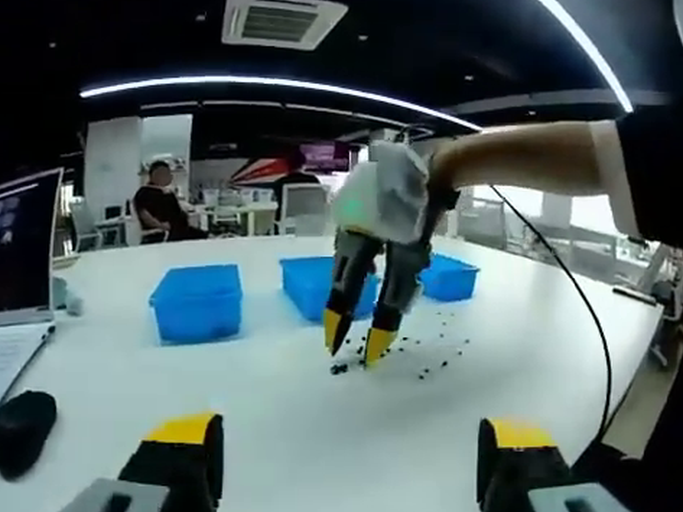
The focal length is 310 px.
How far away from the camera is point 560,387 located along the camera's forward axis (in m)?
0.243

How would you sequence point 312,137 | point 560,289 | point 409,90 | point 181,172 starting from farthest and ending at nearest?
point 312,137 → point 409,90 → point 181,172 → point 560,289

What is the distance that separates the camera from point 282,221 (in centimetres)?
264.2

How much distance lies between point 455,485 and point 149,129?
15.001 ft

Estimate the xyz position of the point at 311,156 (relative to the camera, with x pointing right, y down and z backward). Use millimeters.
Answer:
(-335, -1114, -3254)

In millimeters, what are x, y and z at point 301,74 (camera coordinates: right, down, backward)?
(-514, -2357, -3390)

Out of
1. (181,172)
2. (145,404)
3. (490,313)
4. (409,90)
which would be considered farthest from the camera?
(409,90)

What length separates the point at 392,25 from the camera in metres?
2.202

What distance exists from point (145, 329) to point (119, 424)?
19.4 centimetres

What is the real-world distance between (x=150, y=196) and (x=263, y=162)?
2953mm

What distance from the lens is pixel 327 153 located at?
3.353 meters

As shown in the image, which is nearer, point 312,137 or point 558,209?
point 558,209

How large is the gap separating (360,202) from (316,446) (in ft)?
0.597

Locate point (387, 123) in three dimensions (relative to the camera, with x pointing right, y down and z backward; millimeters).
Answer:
(841, -2468, -5202)

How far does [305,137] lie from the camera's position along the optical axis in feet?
17.057

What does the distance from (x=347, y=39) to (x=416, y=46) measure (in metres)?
0.722

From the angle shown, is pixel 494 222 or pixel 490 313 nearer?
pixel 490 313

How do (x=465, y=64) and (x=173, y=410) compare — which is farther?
(x=465, y=64)

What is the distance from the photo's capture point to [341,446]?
18.9 centimetres

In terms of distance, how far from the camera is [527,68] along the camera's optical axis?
2.516 metres

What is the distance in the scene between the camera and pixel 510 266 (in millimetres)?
853

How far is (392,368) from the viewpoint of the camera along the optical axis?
0.297 m

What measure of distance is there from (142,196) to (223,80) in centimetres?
190.2
